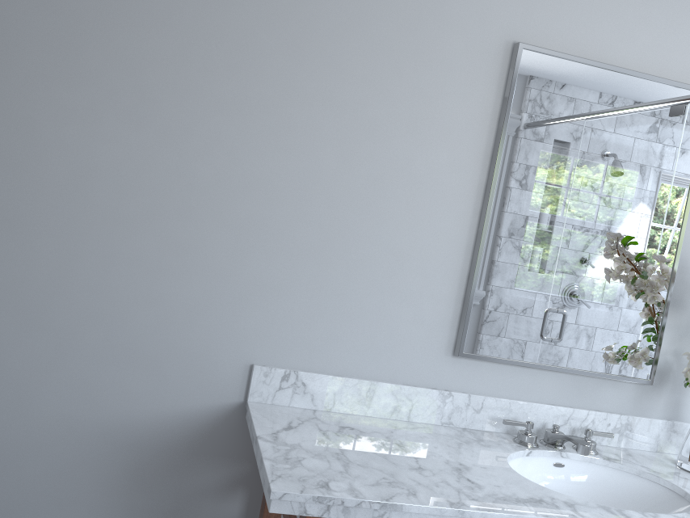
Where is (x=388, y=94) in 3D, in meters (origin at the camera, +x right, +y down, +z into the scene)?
(0.13, -0.49, 2.12)

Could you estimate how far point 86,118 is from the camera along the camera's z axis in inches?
76.6

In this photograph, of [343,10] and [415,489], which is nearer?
[415,489]

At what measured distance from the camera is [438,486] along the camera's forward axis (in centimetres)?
171

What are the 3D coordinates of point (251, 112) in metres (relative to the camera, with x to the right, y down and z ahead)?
(-0.27, -0.42, 2.04)

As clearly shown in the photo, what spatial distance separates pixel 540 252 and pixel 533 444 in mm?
586

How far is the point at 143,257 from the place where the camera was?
202cm

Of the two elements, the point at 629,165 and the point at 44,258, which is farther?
the point at 629,165

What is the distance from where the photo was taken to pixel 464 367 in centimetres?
226

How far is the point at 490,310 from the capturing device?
2.23 m

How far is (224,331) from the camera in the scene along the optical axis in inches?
82.2

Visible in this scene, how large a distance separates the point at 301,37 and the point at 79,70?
0.62 m

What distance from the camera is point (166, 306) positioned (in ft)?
6.71

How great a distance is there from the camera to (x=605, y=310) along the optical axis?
232 cm

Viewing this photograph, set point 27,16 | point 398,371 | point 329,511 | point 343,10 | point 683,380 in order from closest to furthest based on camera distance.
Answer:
point 329,511, point 27,16, point 343,10, point 398,371, point 683,380

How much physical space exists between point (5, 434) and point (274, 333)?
79 cm

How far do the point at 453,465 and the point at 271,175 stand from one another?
94 cm

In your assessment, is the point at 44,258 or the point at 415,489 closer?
the point at 415,489

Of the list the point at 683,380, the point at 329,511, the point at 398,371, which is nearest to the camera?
the point at 329,511

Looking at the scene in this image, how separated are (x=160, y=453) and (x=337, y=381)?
1.82 feet

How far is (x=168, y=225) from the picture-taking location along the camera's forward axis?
2023 mm

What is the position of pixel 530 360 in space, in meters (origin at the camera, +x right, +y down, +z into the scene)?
(0.58, 0.32, 2.28)

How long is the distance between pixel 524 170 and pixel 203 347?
1108mm
